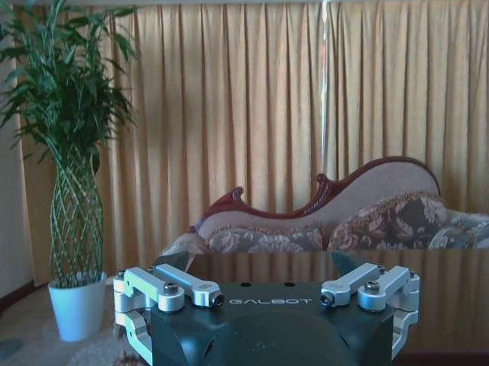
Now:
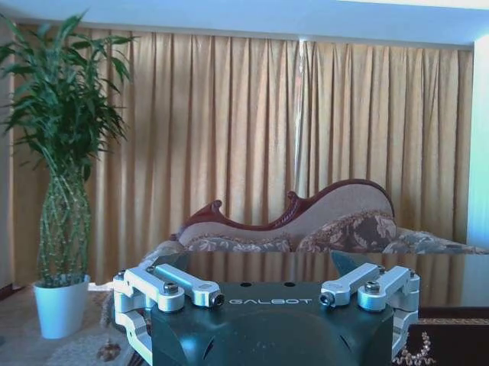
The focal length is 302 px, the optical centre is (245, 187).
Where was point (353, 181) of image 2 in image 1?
[391, 159]
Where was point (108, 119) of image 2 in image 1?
[114, 103]
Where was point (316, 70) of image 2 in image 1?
[342, 35]
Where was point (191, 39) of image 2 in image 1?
[200, 9]
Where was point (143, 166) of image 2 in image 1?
[156, 154]
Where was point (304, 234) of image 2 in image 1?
[338, 221]
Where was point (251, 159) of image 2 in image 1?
[273, 140]
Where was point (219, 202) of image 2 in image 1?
[240, 189]
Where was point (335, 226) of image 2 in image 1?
[374, 211]
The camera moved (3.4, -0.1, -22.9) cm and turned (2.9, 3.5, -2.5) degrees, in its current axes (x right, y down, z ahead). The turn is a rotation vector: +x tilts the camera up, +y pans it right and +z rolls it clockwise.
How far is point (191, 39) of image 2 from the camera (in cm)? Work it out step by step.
Same point in image 1: (200, 9)
Lens distortion: small
Without the rotation = (200, 9) rotated by (-2.9, -3.5, 2.5) degrees = (190, 25)
Parallax in y = 25 − 39 = -14 px
Pixels from centre = 25 − 187 = -162 px
Depth = (focal length × move down − pixels from centre × move ahead) ÷ parallax = (302 × (-0.1) − (-162) × (-22.9)) ÷ (-14) = (-30.2 − 3709.8) ÷ (-14) = -3740 ÷ (-14) = 267.1 cm
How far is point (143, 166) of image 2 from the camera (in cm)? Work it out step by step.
Same point in image 1: (156, 154)
Lens distortion: small
Without the rotation = (156, 154) rotated by (-2.9, -3.5, 2.5) degrees = (137, 165)
Parallax in x = 137 − 143 = -6 px, too small to triangulate
Estimated depth ≈ 272.0 cm
